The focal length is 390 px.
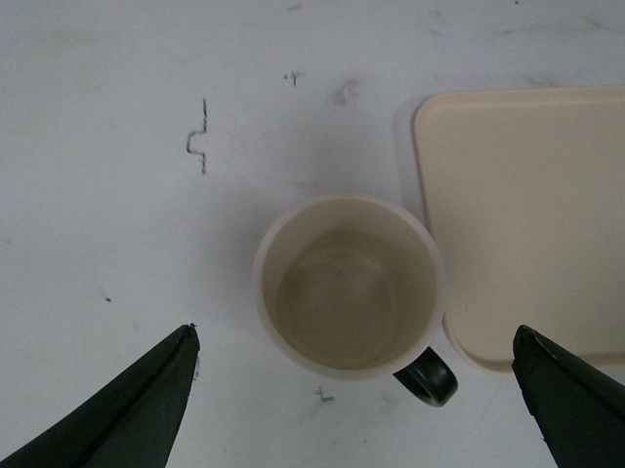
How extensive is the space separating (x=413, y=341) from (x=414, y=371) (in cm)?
1.7

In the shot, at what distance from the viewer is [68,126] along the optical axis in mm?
317

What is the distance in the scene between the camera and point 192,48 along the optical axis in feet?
1.136

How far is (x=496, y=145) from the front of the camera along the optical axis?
12.53 inches

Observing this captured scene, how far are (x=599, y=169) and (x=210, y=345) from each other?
33.2 cm

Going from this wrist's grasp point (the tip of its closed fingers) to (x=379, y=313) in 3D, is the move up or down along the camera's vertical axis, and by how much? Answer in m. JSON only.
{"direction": "down", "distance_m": 0.030}

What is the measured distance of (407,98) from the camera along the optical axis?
0.332 m

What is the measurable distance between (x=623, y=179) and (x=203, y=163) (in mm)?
336

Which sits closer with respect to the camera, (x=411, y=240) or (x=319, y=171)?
(x=411, y=240)

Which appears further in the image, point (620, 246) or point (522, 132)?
point (522, 132)

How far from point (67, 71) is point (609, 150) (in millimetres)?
464

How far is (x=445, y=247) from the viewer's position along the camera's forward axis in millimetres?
289

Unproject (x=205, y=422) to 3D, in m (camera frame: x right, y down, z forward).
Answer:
(-0.068, 0.117, 0.248)

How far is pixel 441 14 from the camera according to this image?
365 mm

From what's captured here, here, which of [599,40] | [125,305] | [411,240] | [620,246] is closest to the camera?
[411,240]

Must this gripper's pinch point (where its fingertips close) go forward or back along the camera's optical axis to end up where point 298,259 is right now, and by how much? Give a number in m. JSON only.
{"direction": "forward", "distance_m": 0.173}

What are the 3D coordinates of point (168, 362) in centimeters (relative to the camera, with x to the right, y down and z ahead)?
(-3.1, 2.6, 8.4)

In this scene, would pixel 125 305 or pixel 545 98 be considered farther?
pixel 545 98

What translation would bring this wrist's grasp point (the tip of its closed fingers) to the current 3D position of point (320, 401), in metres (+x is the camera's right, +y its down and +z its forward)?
(-0.003, 0.084, 0.153)

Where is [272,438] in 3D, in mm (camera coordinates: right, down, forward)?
(-25, 126, 246)

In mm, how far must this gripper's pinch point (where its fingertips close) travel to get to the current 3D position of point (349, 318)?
174

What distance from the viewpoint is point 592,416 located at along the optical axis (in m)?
0.075

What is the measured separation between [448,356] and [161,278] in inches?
8.17

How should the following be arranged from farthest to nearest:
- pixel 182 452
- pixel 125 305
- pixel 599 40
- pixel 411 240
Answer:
pixel 599 40, pixel 125 305, pixel 182 452, pixel 411 240

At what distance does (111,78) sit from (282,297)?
244 mm

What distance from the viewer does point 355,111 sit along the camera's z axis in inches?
12.88

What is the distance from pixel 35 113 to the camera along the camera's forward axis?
0.321m
